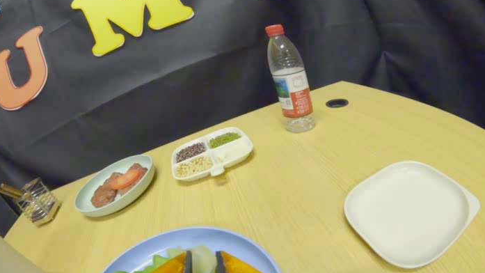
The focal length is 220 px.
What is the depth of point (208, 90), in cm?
69.9
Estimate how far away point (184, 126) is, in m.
0.734
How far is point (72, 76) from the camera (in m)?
0.596
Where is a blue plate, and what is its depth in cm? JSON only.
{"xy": [189, 237], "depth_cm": 23.2}
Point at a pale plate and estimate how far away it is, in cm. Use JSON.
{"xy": [390, 211], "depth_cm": 16.4}
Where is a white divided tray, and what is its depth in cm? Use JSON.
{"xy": [226, 155], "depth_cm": 41.4}
